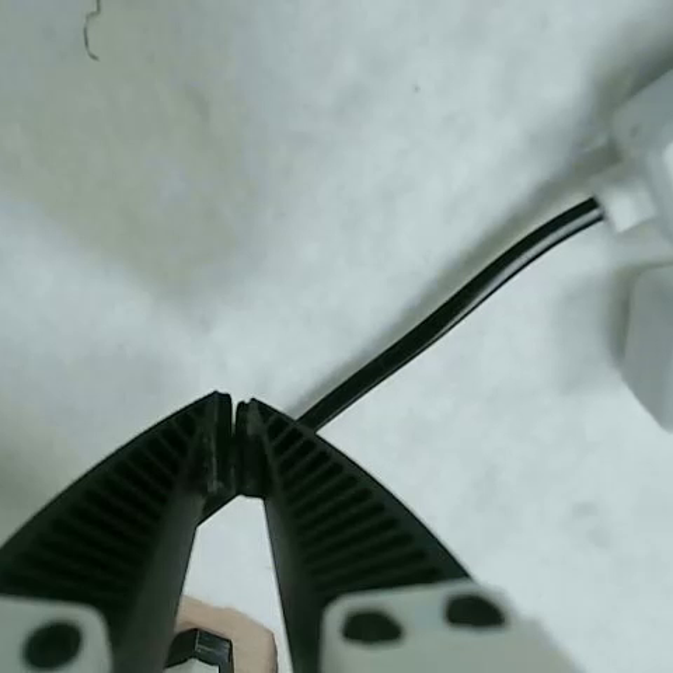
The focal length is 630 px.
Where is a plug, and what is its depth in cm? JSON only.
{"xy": [665, 365], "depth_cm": 12.4}
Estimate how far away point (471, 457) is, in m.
0.160
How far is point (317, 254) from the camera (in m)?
0.136
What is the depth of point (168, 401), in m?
0.158
